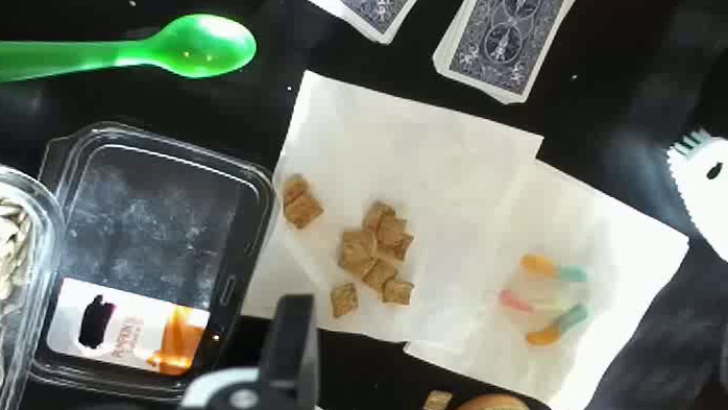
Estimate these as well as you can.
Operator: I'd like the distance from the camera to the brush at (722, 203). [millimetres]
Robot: 527 millimeters
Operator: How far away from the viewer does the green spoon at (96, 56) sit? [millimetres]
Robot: 416 millimeters
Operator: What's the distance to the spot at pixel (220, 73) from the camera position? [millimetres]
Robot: 432 millimeters
